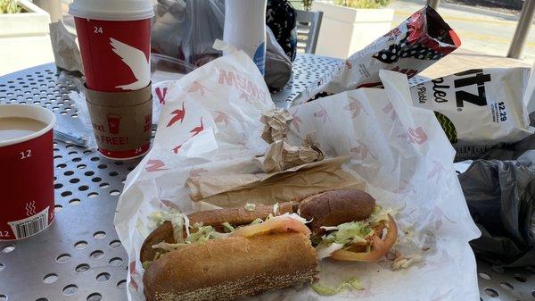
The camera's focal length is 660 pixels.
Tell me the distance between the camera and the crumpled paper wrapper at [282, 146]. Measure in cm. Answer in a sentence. In this image, the depth of the crumpled paper wrapper at [282, 146] is roughly 66.3 cm.
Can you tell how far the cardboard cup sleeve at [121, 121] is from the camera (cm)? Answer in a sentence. The cardboard cup sleeve at [121, 121] lies at roughly 65.3 cm from the camera.
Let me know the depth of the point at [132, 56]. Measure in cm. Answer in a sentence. The point at [132, 56] sits 63.1 cm from the camera.
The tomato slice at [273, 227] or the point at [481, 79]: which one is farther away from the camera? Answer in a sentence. Depth comparison of the tomato slice at [273, 227] and the point at [481, 79]: the farther is the point at [481, 79].
